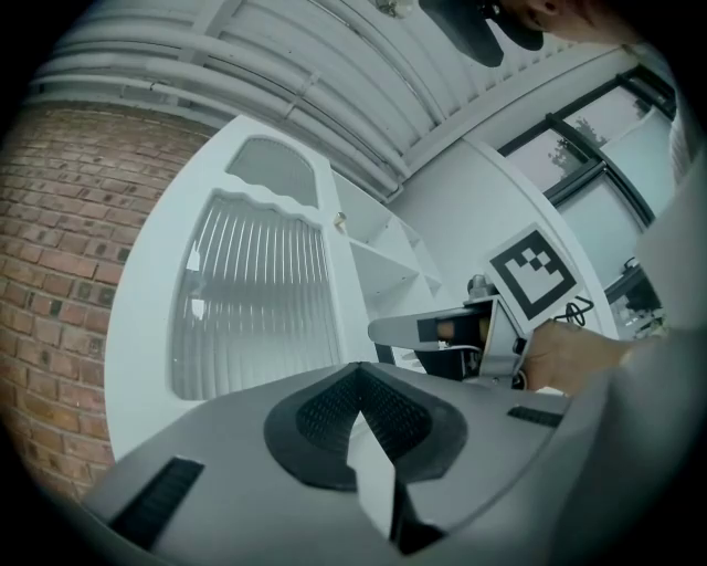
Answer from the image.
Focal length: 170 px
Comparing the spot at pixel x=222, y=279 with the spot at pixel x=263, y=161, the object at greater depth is the spot at pixel x=263, y=161.
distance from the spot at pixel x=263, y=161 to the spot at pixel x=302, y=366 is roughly 37.2 cm
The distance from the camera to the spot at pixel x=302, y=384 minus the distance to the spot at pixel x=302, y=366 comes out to -9.3 cm.
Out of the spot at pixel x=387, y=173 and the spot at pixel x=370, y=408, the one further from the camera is the spot at pixel x=387, y=173.
